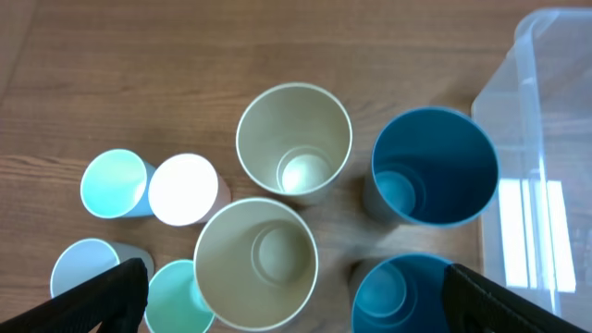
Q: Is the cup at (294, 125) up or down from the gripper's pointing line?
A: down
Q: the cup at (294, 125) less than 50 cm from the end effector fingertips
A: yes
